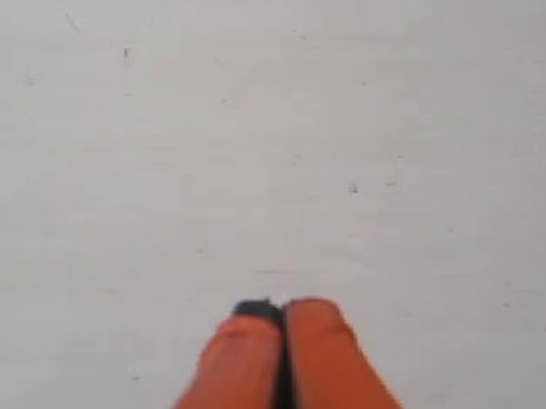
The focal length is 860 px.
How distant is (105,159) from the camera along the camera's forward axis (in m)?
0.439

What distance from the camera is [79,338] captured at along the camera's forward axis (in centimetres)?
35.1

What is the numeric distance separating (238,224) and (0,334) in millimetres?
111

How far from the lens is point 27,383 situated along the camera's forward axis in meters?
0.335

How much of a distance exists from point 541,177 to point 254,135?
0.146 m

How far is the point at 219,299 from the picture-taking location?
363 mm

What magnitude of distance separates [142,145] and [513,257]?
0.193 m

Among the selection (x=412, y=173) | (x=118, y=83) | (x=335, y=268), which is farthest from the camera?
(x=118, y=83)

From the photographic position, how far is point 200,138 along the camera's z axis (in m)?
0.450

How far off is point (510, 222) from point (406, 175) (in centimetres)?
5.5

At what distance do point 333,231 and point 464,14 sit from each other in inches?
8.67

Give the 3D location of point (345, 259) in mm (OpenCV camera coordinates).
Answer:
(32, 24, 378)

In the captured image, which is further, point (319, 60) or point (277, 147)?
point (319, 60)

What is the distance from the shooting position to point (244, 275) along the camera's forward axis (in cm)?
37.3

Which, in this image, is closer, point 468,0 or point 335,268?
point 335,268

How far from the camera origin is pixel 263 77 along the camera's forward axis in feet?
1.617

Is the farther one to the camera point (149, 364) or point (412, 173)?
point (412, 173)

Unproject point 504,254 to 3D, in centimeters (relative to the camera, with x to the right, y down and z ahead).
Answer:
(10.1, 2.2, 37.6)

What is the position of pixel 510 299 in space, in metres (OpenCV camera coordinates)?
(0.097, 0.039, 0.356)

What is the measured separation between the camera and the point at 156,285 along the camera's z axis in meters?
0.371

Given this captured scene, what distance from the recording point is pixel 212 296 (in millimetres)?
364

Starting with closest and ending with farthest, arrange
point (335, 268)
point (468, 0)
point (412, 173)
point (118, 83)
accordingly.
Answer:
1. point (335, 268)
2. point (412, 173)
3. point (118, 83)
4. point (468, 0)

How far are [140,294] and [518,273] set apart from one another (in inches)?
6.28
